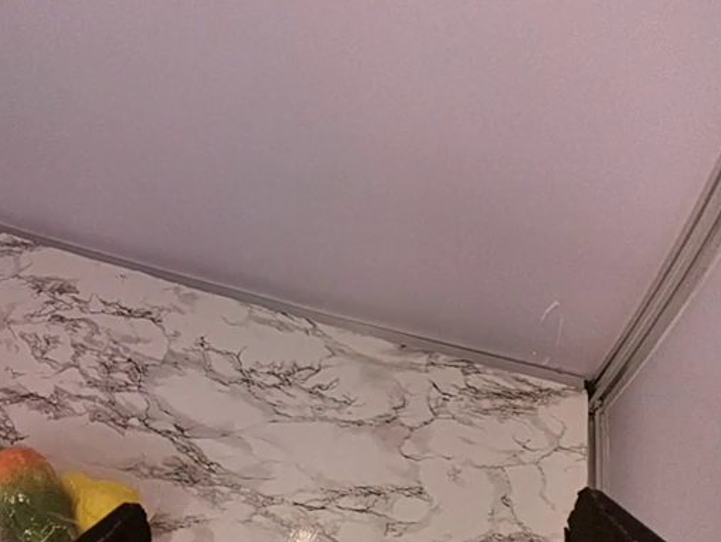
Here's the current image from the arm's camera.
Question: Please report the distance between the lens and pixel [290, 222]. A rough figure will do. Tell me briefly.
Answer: I'd say 540 millimetres.

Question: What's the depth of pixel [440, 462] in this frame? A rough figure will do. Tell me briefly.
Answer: It's about 463 millimetres away.

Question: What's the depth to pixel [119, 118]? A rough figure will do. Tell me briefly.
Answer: 508 millimetres from the camera.

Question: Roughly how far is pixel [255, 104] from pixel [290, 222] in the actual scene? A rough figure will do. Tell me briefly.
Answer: Around 142 millimetres.

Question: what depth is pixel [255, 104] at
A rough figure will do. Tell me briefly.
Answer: Somewhere near 457 millimetres.

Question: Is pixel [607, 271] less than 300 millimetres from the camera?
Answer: Nope.

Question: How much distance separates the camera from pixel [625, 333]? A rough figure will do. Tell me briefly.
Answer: 499 millimetres from the camera.

